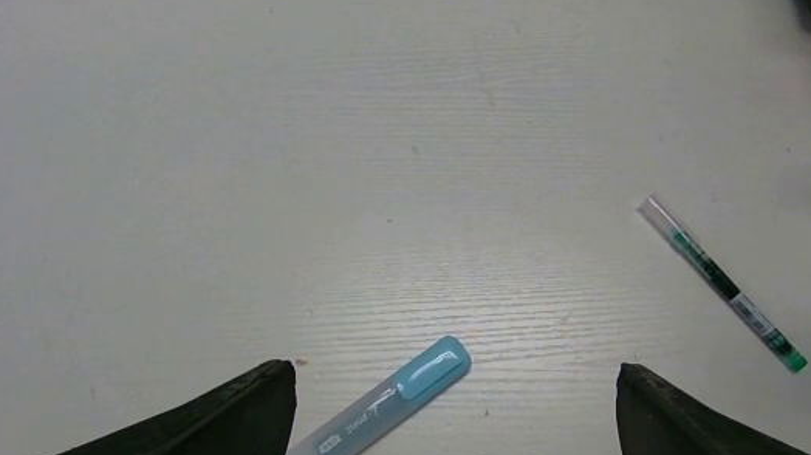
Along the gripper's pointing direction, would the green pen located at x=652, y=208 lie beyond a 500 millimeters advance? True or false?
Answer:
False.
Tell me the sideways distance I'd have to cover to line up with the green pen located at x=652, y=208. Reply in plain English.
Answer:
Centering the tool tip on the green pen located at x=652, y=208 calls for a sideways translation of 119 millimeters to the right.
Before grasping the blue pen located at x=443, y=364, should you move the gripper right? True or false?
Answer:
False.
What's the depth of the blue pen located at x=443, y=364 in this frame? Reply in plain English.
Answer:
The distance from the camera to the blue pen located at x=443, y=364 is 344 millimeters.
